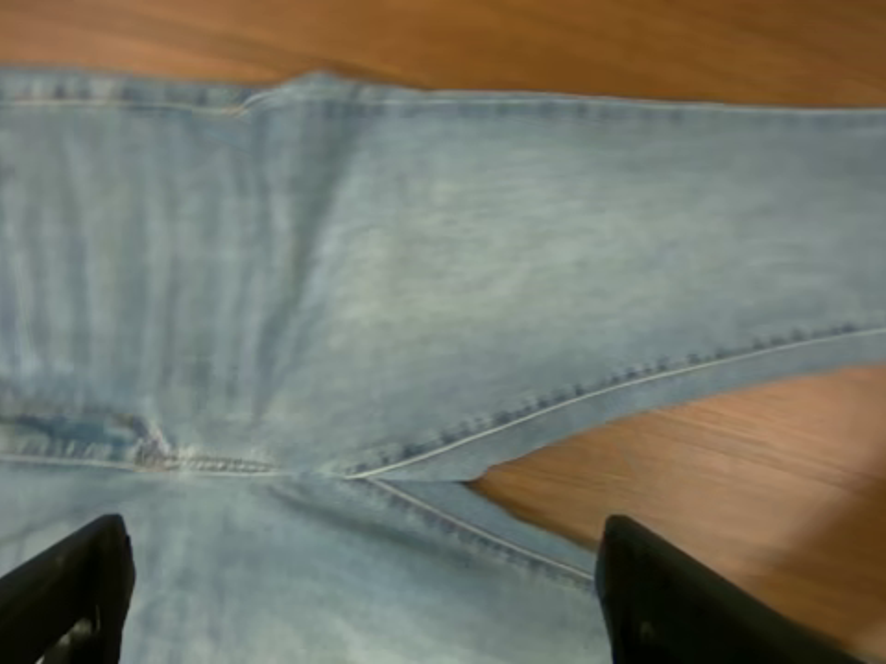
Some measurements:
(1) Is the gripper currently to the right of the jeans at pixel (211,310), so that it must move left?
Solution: Yep.
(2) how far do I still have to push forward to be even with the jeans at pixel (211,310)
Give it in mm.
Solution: Something like 246 mm.
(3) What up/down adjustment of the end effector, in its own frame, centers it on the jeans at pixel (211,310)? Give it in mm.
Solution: It's 68 mm down in the gripper's frame.
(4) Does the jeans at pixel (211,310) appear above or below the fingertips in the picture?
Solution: In the picture, the jeans at pixel (211,310) is above the fingertips.
